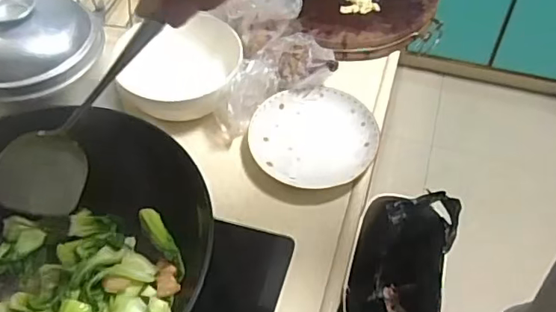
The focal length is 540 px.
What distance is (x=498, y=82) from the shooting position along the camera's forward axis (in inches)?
82.48

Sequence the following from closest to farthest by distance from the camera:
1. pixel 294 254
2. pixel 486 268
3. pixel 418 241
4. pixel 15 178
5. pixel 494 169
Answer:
pixel 15 178, pixel 294 254, pixel 418 241, pixel 486 268, pixel 494 169

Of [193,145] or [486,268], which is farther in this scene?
[486,268]

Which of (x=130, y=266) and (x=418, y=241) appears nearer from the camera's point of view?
(x=130, y=266)

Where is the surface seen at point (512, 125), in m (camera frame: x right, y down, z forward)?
(0.888, -0.117, 1.972)

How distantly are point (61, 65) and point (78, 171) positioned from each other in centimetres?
16.4

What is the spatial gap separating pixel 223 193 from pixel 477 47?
1.51 metres

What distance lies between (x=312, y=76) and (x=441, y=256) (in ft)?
1.28

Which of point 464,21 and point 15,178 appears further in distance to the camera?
point 464,21

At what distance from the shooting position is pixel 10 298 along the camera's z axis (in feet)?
2.12

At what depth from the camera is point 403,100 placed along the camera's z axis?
2063 millimetres

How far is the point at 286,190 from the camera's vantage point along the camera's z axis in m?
0.80

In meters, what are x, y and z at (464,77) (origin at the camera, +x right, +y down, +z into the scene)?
(0.758, -0.320, 2.120)

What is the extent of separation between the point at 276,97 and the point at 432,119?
127.3cm

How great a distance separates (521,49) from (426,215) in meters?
1.30

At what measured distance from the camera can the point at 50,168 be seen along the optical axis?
626mm

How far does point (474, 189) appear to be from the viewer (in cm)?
179.2

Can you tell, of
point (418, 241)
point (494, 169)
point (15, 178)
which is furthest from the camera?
point (494, 169)

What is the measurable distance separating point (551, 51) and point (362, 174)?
1.49m

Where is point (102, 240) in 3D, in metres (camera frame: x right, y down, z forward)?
(-0.213, 0.103, 0.679)

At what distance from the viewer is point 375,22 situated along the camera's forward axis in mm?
985

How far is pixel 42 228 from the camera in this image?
69.5cm

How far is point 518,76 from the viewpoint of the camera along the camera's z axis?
6.839 feet
